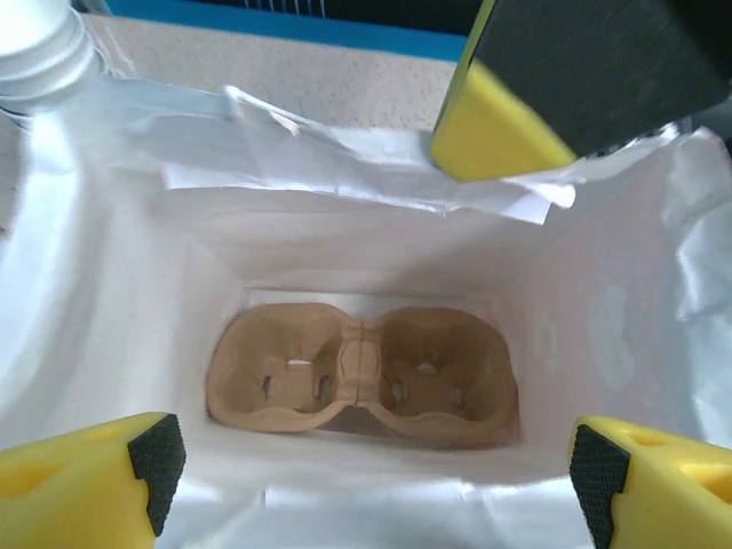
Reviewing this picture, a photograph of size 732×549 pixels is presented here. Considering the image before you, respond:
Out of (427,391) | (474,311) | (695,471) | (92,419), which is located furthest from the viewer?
(474,311)

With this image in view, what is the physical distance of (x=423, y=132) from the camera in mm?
142

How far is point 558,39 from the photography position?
0.312 ft

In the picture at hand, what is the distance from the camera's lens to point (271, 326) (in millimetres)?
356

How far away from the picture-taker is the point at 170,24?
593mm

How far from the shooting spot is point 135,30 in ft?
1.936

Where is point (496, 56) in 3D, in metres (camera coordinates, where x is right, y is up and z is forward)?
(0.030, 0.049, 0.100)

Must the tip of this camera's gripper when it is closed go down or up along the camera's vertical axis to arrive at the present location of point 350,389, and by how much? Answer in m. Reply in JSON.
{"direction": "down", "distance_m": 0.048}

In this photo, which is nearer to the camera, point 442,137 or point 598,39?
point 598,39

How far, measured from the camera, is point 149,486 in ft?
0.271

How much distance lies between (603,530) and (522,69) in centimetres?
9.5

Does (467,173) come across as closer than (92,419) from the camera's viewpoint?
Yes

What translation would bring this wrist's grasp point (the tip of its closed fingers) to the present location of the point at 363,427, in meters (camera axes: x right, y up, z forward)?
(-0.003, -0.083, 0.247)

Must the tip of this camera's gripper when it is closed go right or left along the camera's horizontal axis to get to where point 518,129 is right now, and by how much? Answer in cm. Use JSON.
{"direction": "right", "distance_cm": 3.6}

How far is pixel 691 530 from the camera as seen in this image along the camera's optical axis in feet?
0.194

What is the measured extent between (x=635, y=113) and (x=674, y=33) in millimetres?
16

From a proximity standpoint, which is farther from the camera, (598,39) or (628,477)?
(598,39)

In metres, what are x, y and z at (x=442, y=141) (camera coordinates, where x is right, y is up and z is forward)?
(0.022, 0.038, 0.128)

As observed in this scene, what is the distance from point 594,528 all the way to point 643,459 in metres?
0.024

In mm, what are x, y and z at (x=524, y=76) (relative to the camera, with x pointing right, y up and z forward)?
(36, 45, 100)

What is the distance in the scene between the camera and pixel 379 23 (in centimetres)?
58.8

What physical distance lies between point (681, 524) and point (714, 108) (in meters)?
0.085

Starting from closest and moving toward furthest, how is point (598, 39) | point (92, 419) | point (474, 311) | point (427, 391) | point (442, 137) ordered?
point (598, 39) < point (442, 137) < point (92, 419) < point (427, 391) < point (474, 311)

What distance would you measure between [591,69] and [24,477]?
132 millimetres

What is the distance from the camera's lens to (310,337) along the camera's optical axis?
362 mm

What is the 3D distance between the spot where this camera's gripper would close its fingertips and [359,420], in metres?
0.261

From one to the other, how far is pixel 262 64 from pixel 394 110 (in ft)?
0.596
